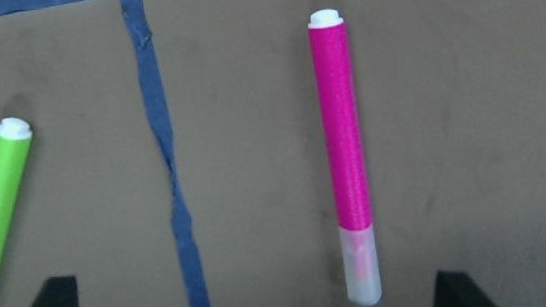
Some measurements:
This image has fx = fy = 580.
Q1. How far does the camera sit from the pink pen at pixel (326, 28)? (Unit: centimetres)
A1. About 24.4cm

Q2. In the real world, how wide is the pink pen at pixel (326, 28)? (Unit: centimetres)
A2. About 1.5cm

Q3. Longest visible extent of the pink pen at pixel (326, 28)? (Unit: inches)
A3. About 5.4in

